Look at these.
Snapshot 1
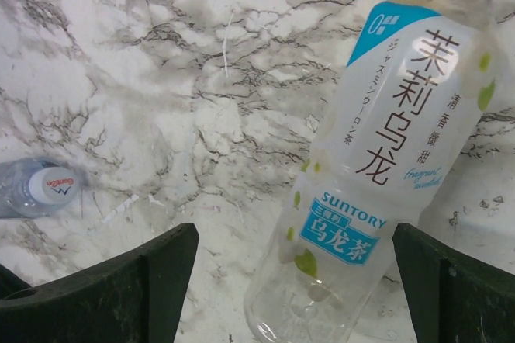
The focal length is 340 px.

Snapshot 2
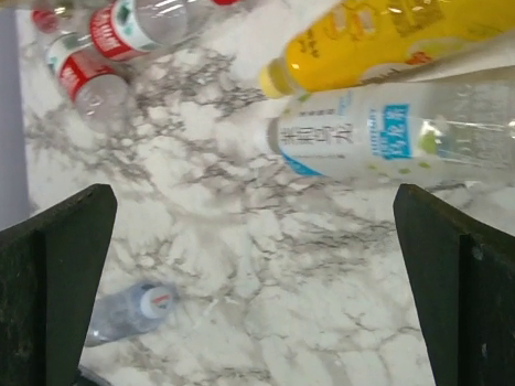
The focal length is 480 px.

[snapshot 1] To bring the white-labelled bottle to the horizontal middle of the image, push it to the right.
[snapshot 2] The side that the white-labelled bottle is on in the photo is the left.
